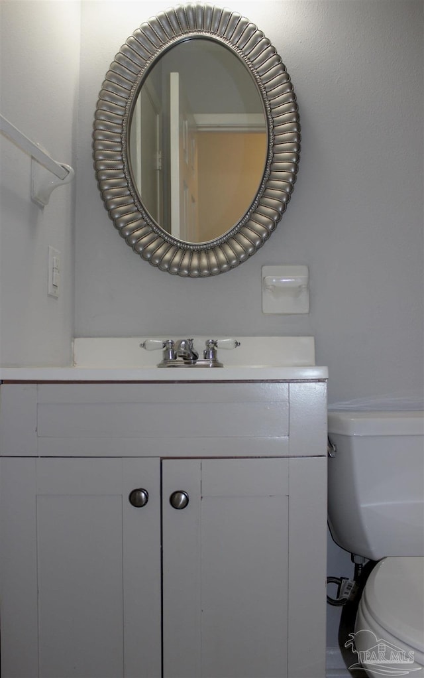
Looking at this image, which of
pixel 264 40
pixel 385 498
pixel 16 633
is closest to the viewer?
pixel 16 633

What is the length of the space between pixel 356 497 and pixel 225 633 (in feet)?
1.38

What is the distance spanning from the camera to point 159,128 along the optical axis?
158 cm

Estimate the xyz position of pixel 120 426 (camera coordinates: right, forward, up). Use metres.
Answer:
(-0.17, 1.11, -0.17)

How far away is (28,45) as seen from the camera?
4.28 ft

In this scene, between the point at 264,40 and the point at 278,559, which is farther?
the point at 264,40

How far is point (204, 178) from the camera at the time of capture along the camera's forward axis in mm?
1564

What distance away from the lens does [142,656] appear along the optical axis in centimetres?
110

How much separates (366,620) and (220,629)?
269 millimetres

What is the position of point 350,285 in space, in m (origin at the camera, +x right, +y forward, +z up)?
(0.38, 1.59, 0.15)

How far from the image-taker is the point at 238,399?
1110 mm

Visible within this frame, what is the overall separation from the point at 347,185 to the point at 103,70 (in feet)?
2.47

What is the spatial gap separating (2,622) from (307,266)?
43.3 inches

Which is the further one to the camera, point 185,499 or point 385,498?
point 385,498

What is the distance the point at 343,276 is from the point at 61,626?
1.08 meters

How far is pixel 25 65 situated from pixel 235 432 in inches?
36.2

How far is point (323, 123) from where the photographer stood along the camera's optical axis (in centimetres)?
161

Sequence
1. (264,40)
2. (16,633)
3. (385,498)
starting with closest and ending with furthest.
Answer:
1. (16,633)
2. (385,498)
3. (264,40)

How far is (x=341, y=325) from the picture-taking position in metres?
1.59

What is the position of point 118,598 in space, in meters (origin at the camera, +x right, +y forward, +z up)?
(-0.18, 1.09, -0.48)

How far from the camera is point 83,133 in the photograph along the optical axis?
1638mm

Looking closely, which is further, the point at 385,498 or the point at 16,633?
the point at 385,498

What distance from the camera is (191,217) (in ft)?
5.14
